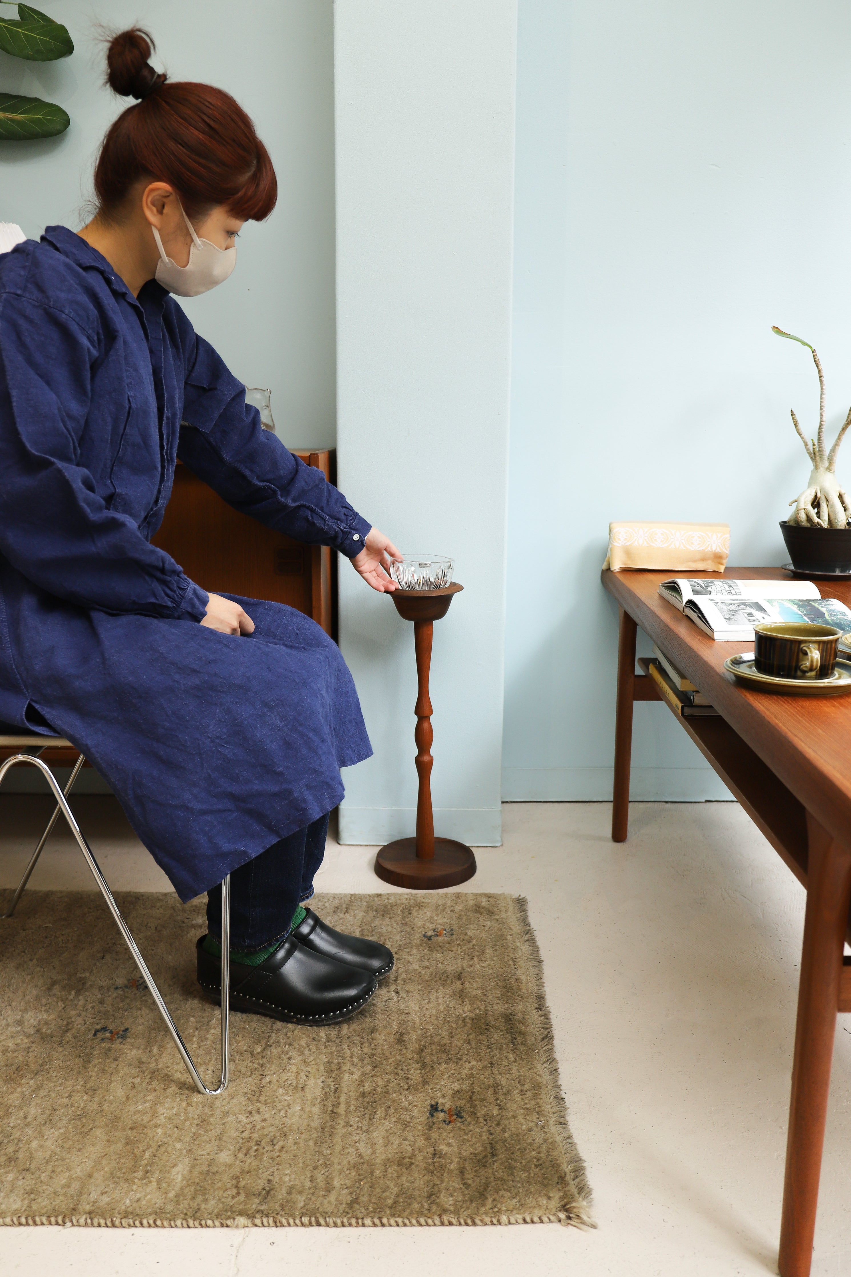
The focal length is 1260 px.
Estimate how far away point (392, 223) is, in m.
2.211
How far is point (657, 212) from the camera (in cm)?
243.0
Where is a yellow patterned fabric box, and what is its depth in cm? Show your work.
Position in the image: (667, 545)
Opposite edges: (609, 545), (729, 547)
Size in the image = sqrt((729 - 609)^2 + (547 - 545)^2) = 120 px
True size ≈ 23.5 cm
Depth = focal length * true size / size in the image = 1260 * 23.5 / 120 = 246.8 cm
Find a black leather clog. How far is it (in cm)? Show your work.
Position in the image: (290, 985)
Opposite edges: (198, 975), (371, 994)
Size in the image = sqrt((371 - 198)^2 + (994 - 975)^2) = 174 px
True size ≈ 25.4 cm
Depth = focal length * true size / size in the image = 1260 * 25.4 / 174 = 183.9 cm
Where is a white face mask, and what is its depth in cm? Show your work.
Position in the image: (197, 267)
Opposite edges: (157, 268), (235, 261)
Size in the image = sqrt((235 - 157)^2 + (268 - 261)^2) = 78 px
True size ≈ 10.6 cm
Depth = focal length * true size / size in the image = 1260 * 10.6 / 78 = 171.2 cm
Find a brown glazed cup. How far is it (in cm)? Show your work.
Position in the image: (795, 650)
Opposite edges: (754, 648), (835, 651)
Size in the image = sqrt((835 - 754)^2 + (651 - 648)^2) = 81 px
True size ≈ 9.9 cm
Depth = focal length * true size / size in the image = 1260 * 9.9 / 81 = 154.0 cm
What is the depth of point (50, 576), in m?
1.568
